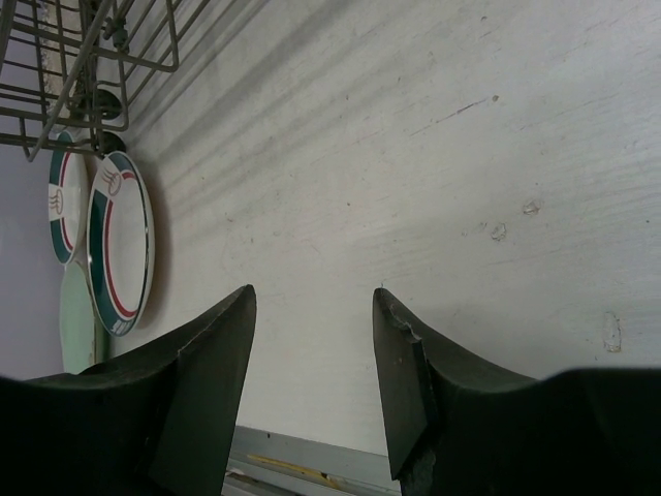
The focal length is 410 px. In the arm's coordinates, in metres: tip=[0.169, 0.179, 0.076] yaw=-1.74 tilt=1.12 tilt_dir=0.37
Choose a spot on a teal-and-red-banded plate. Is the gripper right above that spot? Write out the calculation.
Teal-and-red-banded plate: at (120, 217)
Where the gripper would land: (415, 289)
Gap right in the image ≈ -0.404 m
Gap up in the image ≈ 0.057 m
Image right, in the arm's axes = (cos(yaw), sin(yaw)) = (cos(-1.74), sin(-1.74)) = (-0.168, -0.986)
Image up, in the arm's axes = (-sin(yaw), cos(yaw)) = (0.986, -0.168)
Move = gap right · image right + gap up · image up = -0.404 · (-0.168, -0.986) + 0.057 · (0.986, -0.168) = (0.124, 0.389) m
Target = tip + move = (0.169, 0.179) + (0.124, 0.389) = (0.293, 0.568) m
Length of the move = √(0.124² + 0.389²) = 0.408 m
Lined up (within 0.02 m)? 0.408 ≥ 0.02, so no
